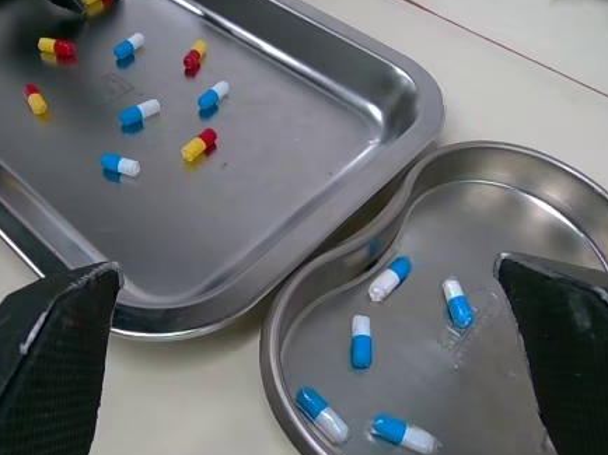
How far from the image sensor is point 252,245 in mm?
234

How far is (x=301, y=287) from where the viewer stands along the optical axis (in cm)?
20.1

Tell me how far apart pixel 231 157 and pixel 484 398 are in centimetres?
15.3

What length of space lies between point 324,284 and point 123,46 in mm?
190

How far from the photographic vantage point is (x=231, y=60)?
31.4cm

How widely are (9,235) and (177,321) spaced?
0.07 metres

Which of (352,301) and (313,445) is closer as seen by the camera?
(313,445)

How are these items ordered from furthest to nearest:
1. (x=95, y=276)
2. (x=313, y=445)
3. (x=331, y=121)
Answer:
(x=331, y=121) > (x=313, y=445) > (x=95, y=276)

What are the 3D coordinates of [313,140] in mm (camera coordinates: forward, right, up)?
(279, 4, 44)

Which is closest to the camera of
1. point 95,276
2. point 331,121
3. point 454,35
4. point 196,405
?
point 95,276

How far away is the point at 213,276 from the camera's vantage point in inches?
8.69

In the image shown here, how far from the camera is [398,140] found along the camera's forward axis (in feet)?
0.83

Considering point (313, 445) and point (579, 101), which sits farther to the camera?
point (579, 101)

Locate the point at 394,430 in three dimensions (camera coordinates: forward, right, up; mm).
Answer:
(184, 30, -68)

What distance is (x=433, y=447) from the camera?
18.5 centimetres

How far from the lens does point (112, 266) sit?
95 mm

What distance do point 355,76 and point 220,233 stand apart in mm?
122

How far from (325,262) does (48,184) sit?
135 millimetres

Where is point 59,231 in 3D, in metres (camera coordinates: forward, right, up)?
(0.221, -0.102, -0.002)

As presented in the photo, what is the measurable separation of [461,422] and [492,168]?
11.8cm

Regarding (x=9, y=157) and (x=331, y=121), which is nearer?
(x=9, y=157)

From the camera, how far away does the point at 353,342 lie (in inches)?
8.00

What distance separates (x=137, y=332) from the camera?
17.6 cm
